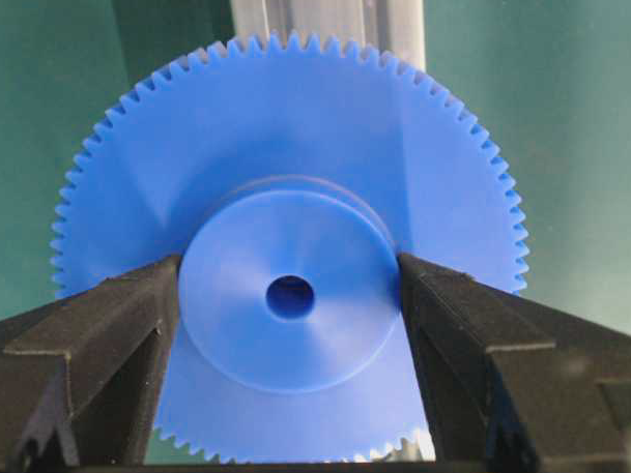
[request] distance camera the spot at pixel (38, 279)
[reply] 28.0 centimeters
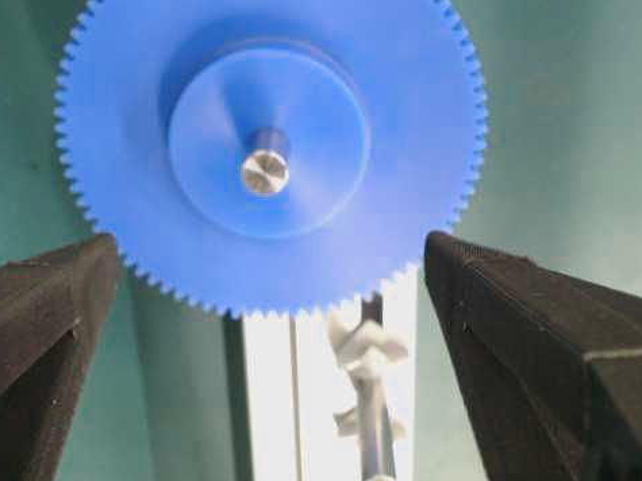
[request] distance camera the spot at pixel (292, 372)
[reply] 31.1 centimeters
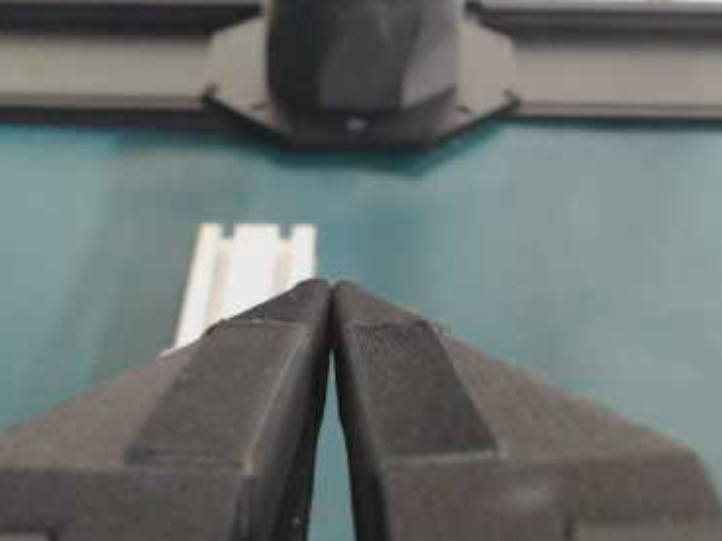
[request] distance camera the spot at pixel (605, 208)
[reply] 76.2 centimeters
